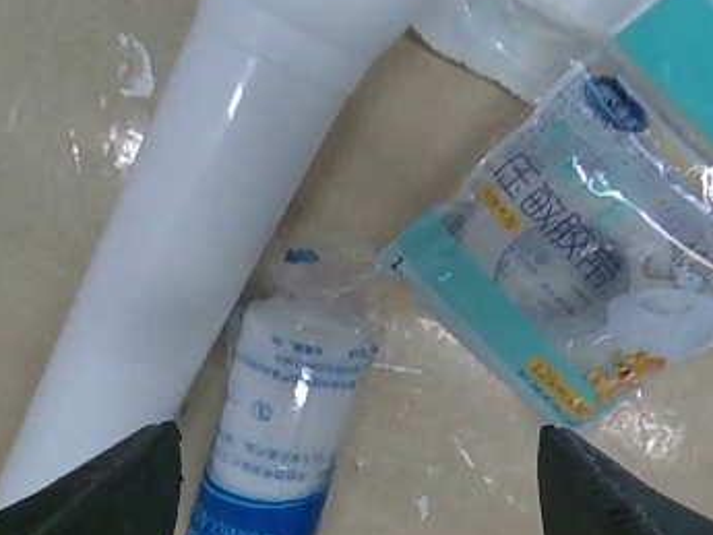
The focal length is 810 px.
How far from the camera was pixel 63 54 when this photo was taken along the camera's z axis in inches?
7.75

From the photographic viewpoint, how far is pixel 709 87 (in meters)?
0.164

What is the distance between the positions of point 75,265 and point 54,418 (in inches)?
1.65

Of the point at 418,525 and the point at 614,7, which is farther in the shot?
the point at 418,525

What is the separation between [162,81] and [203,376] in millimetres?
76

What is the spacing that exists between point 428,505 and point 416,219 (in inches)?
3.25

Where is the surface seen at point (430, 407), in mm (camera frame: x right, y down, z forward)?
(20, 38, 216)

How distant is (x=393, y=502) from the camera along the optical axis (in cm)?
22.5

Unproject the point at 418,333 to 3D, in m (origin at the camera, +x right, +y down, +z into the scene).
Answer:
(0.016, 0.017, 0.210)

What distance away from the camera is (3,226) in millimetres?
210

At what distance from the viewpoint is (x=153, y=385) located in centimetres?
18.7

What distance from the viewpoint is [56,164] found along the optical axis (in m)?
0.204

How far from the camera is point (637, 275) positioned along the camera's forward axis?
18.2cm

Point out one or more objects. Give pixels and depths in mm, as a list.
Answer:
- white tube (213, 153): 164 mm
- plastic-wrapped bandage roll (269, 467): 189 mm

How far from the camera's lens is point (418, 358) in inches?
8.34

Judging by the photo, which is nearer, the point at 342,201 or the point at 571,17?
the point at 571,17

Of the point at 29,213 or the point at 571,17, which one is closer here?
the point at 571,17
